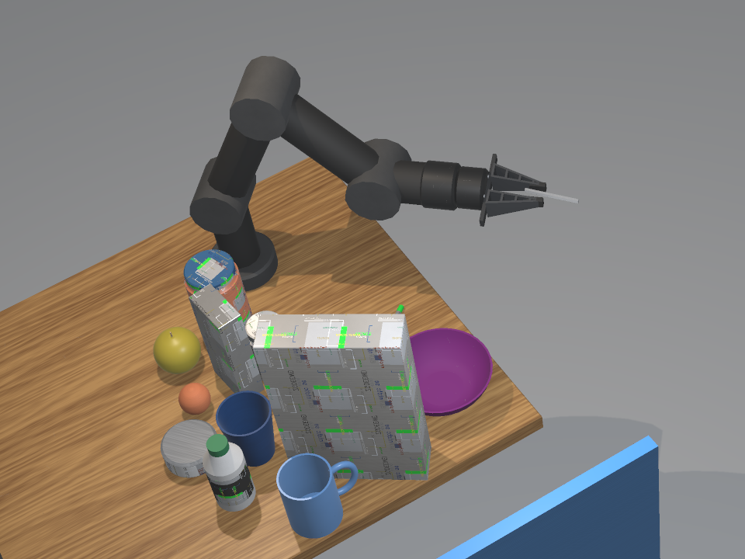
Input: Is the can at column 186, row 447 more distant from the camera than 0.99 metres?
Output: Yes
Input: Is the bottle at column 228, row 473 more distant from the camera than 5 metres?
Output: No
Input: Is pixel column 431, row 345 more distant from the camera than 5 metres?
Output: No
